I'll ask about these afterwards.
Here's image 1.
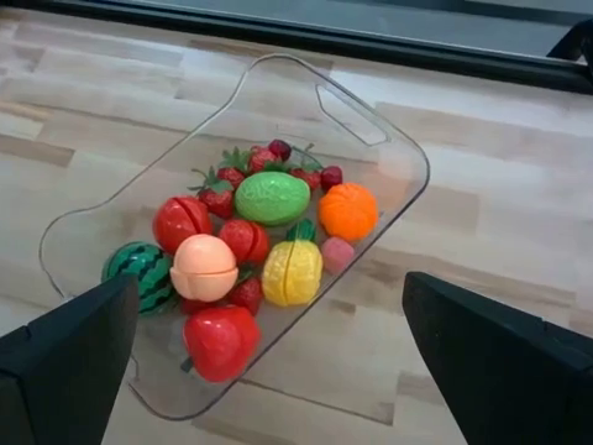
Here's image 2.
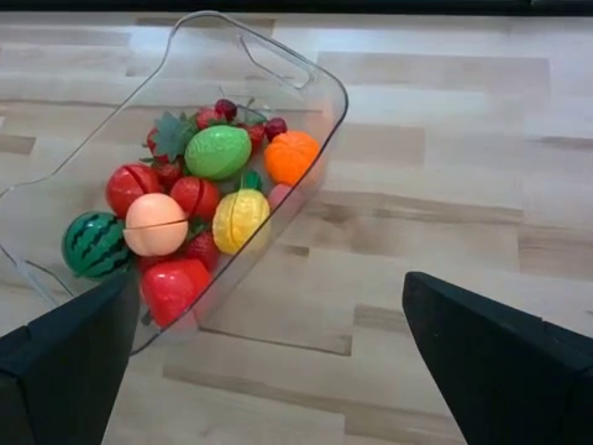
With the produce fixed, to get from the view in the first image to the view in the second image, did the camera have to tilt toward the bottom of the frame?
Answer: Yes
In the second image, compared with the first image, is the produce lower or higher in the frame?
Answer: Higher
